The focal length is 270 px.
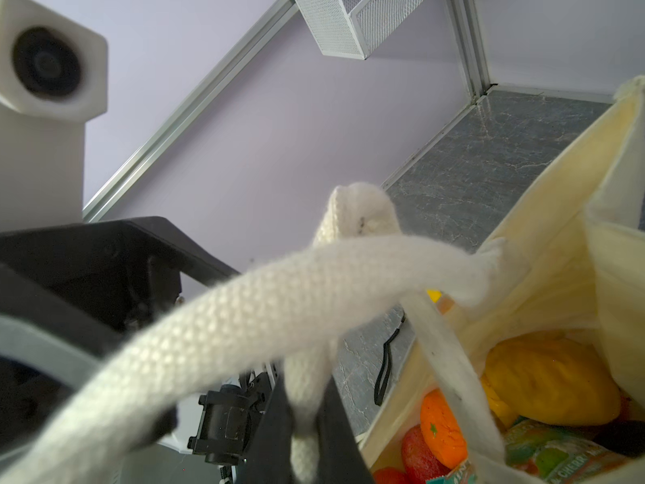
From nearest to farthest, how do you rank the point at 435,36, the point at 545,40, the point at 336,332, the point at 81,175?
the point at 336,332 < the point at 81,175 < the point at 545,40 < the point at 435,36

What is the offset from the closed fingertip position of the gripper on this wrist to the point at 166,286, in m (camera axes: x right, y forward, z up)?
(-0.067, 0.031, 0.027)

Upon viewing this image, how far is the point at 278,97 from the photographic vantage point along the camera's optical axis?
0.509 meters

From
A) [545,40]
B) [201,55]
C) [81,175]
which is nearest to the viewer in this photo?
[81,175]

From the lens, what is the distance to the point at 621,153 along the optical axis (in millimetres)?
117

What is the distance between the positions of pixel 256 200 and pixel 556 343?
51.8cm

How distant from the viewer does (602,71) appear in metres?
0.461

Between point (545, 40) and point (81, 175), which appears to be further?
point (545, 40)

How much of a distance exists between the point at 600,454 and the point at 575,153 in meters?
0.187

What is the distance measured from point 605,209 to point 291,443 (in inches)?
5.99

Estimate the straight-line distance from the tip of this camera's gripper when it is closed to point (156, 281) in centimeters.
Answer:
8.1

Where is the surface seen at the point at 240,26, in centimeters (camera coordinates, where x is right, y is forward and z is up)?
(-13.6, 42.9, 33.4)

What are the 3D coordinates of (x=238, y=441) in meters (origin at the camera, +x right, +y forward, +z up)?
(-0.111, 0.355, -0.244)

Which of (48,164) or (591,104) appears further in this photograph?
(591,104)

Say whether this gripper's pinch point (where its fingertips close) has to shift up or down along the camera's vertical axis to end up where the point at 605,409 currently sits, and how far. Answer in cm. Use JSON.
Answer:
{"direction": "down", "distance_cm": 7.6}

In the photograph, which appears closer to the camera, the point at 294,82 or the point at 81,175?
the point at 81,175

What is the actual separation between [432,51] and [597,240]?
1.996ft

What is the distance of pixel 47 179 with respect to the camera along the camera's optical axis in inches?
3.72

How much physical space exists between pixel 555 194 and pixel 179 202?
56.6 centimetres

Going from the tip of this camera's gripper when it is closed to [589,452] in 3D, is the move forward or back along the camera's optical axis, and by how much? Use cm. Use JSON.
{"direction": "forward", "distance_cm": 10.2}

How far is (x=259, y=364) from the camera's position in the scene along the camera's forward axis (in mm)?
61

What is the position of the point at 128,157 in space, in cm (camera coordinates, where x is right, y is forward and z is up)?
(-34.8, 45.6, 14.3)

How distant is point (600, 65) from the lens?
459mm

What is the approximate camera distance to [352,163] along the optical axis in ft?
2.125

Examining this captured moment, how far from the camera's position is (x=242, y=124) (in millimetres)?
506

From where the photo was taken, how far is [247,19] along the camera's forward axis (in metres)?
0.428

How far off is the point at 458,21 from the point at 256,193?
534mm
